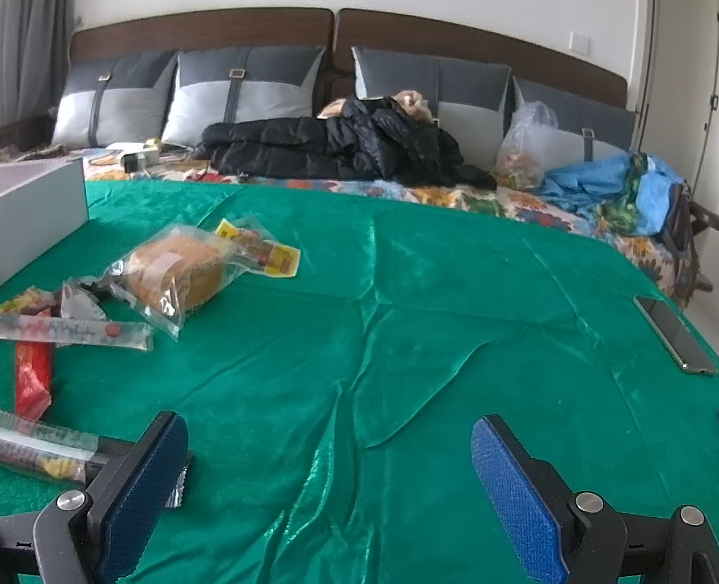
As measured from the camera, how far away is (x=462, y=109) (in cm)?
127.5

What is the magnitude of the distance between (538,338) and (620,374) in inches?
3.76

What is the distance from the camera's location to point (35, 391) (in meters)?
0.200

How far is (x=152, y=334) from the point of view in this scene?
30.0cm

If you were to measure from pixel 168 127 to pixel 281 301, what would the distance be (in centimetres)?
127.1

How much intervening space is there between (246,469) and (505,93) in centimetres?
150.5

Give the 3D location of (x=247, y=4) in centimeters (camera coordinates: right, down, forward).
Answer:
(-42.4, -118.2, 129.4)

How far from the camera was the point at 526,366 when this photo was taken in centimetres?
32.8

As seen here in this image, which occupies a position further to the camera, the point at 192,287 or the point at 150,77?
the point at 150,77

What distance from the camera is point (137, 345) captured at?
0.285m

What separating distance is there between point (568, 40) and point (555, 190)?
2.461ft

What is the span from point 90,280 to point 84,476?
0.759 feet

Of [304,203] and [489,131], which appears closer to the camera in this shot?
[304,203]

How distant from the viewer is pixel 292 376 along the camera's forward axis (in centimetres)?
28.8

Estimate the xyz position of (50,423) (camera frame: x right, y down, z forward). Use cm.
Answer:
(-20.8, 8.9, 20.3)

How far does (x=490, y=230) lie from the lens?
61.7 cm

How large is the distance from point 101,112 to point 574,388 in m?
1.709

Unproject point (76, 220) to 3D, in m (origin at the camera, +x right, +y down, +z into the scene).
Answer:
(-0.402, -0.107, 0.469)

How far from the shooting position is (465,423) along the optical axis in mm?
268

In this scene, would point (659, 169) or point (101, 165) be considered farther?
point (659, 169)

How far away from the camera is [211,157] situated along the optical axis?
1097 millimetres

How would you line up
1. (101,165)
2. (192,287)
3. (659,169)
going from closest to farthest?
(192,287) < (101,165) < (659,169)

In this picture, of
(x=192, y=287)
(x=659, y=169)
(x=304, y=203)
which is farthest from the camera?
(x=659, y=169)
